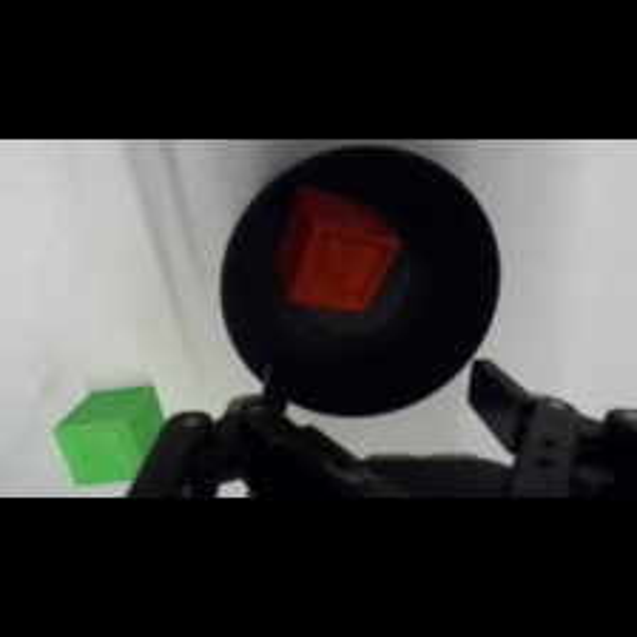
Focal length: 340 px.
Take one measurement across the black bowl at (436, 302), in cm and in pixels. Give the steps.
Real size ≈ 17.3 cm
Opposite edges: (223, 282), (499, 282)
Apparent size = 499 - 223 = 276 px
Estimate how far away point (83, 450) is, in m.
0.26
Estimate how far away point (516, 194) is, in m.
0.26
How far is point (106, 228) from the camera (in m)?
0.26
